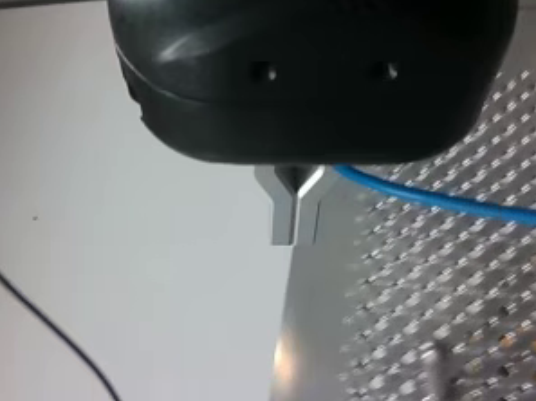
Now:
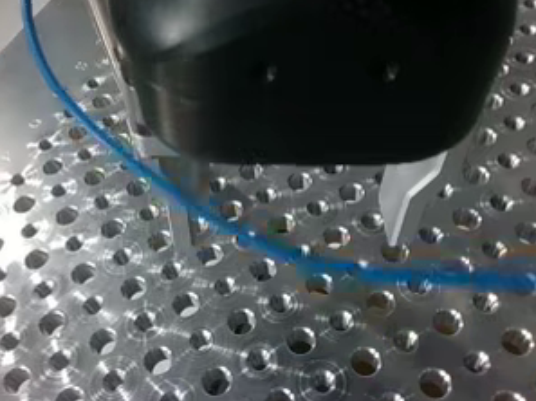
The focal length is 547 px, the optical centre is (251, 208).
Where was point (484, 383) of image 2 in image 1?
out of view
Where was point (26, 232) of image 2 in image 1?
out of view
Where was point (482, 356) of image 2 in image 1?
out of view
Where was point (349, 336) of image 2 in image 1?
out of view
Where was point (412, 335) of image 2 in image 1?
out of view
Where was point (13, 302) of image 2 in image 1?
out of view
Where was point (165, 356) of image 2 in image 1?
out of view
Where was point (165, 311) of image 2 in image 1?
out of view
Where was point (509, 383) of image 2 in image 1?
out of view
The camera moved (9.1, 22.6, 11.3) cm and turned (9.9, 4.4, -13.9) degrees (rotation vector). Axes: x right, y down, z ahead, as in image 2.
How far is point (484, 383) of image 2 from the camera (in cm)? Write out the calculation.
In image 1: out of view, so can't triangulate
Depth by eye ~ 15.5 cm
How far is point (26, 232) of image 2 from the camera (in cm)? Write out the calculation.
In image 1: out of view, so can't triangulate
Depth by eye ~ 20.8 cm
